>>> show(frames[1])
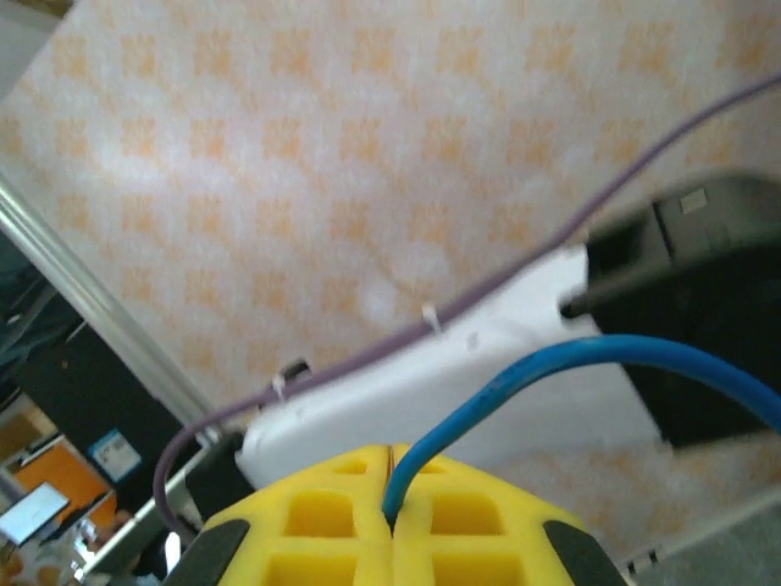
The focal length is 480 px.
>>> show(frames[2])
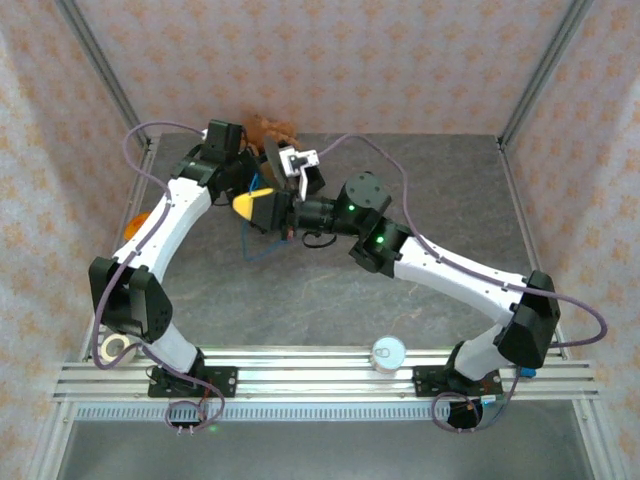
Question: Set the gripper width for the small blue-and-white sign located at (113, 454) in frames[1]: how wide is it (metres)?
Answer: Edge to edge, the small blue-and-white sign located at (113, 454) in frames[1] spans 0.073 metres.

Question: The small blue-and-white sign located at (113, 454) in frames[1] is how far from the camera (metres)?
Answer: Relative to the camera, the small blue-and-white sign located at (113, 454) in frames[1] sits at a depth of 0.728 metres.

